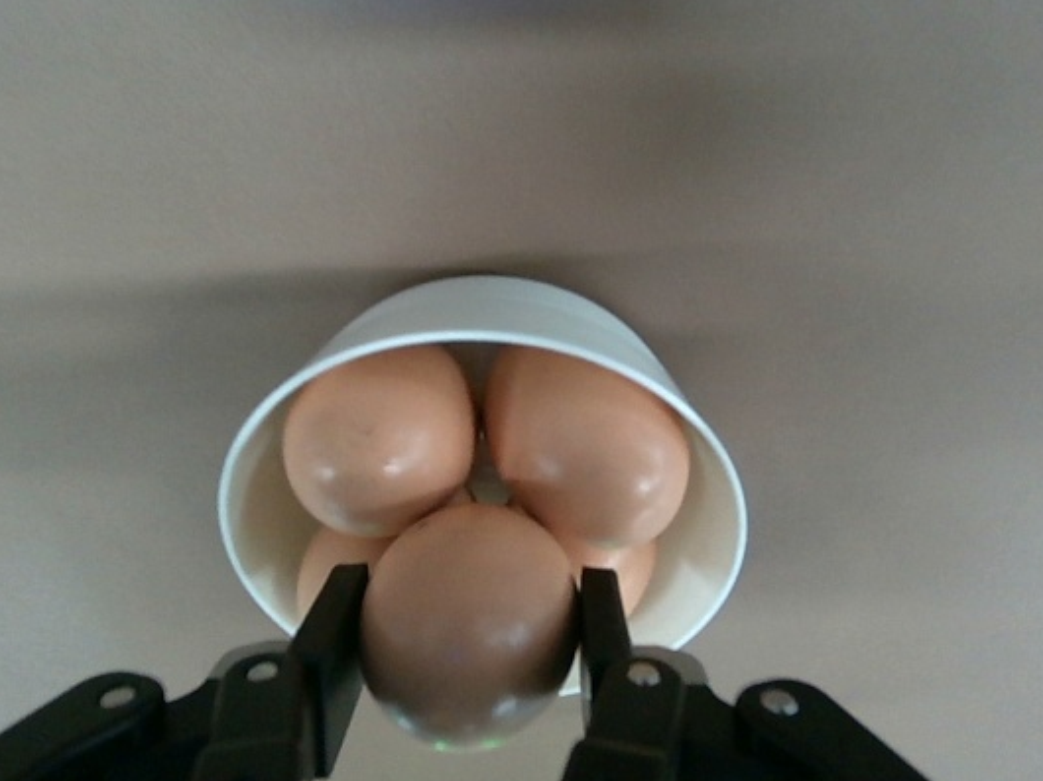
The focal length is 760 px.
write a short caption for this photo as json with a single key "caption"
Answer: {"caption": "a black gripper holding a brown egg in front of a pale bowl with more eggs inside"}
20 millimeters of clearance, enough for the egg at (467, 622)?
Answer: No
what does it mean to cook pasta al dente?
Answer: cooked but still firm to the bite
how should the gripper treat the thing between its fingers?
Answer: hold it with a light, even squeeze and set it down slowly so the shell doesn't crack.
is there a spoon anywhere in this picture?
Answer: no, there isn't
